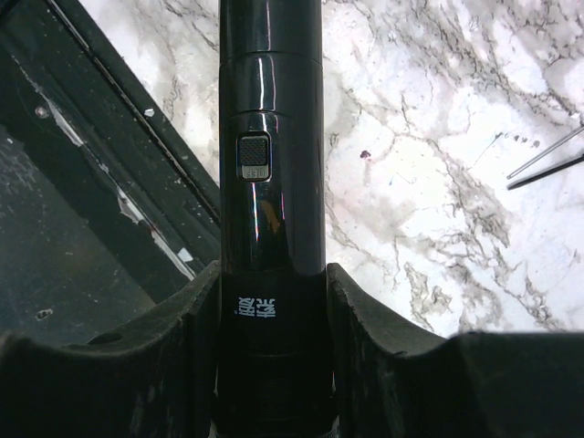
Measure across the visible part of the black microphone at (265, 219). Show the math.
Actual size ≈ 3.4 cm
Edges: (221, 219), (324, 219)
Size in pixels = 324 - 221 = 103 px
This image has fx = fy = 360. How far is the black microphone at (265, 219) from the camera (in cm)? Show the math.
Distance from the camera = focal length * actual size / size in pixels = 360 * 3.4 / 103 = 11.9 cm
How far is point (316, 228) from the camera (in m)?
0.116
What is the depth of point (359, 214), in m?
0.362
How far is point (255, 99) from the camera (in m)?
0.108
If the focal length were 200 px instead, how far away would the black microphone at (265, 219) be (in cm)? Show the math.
Distance from the camera = focal length * actual size / size in pixels = 200 * 3.4 / 103 = 6.6 cm
